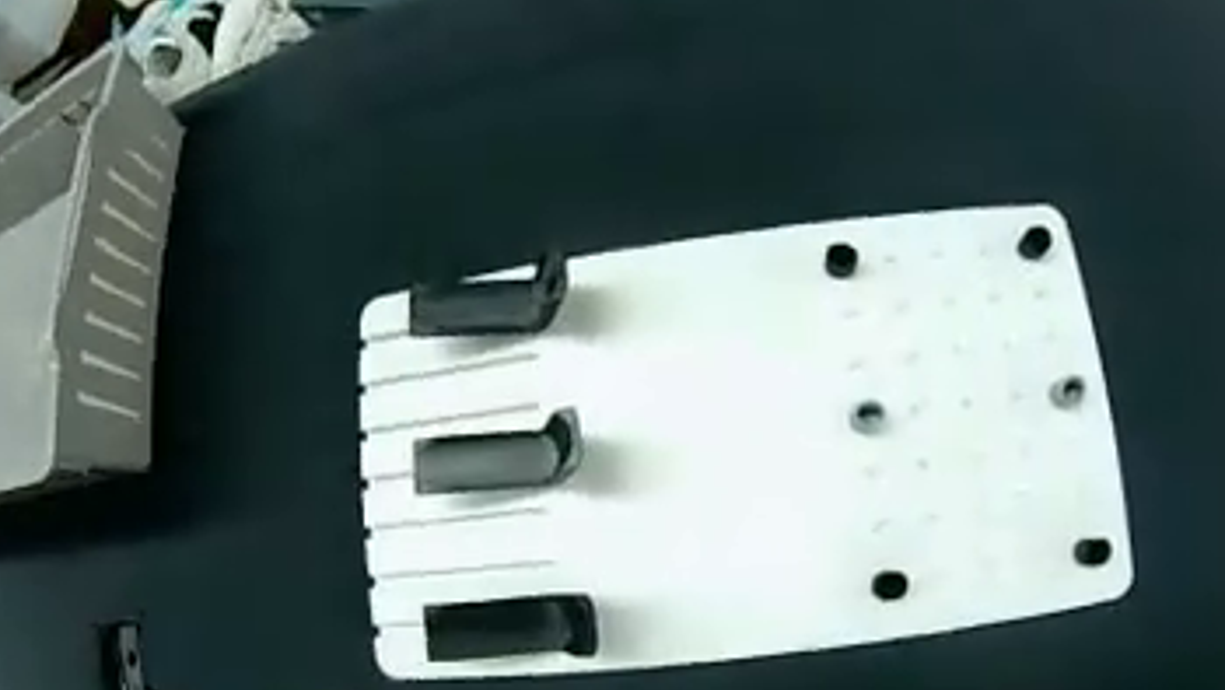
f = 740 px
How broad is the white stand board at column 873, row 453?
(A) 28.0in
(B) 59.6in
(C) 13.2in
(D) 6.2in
(D)
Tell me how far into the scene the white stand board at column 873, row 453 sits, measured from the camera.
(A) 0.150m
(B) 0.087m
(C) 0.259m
(C)
